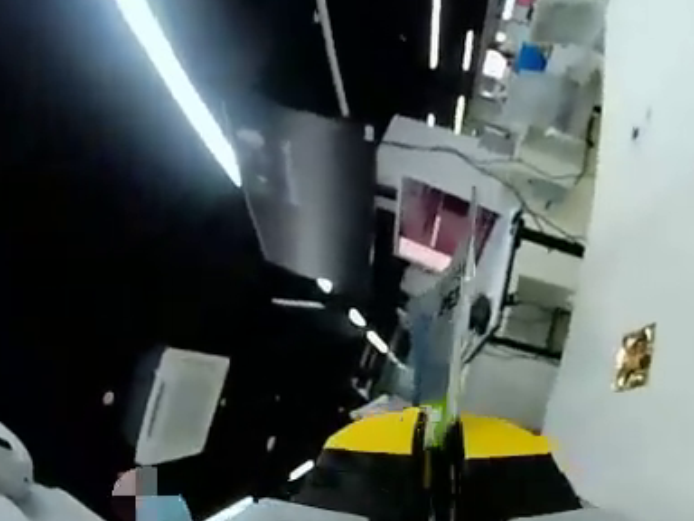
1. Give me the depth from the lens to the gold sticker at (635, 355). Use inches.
11 inches.
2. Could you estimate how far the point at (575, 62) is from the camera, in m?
1.99 metres.
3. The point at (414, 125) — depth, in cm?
485 centimetres.
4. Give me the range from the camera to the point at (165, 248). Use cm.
249 centimetres.
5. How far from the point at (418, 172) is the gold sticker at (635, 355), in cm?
56 centimetres.
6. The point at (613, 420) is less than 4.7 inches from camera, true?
No.
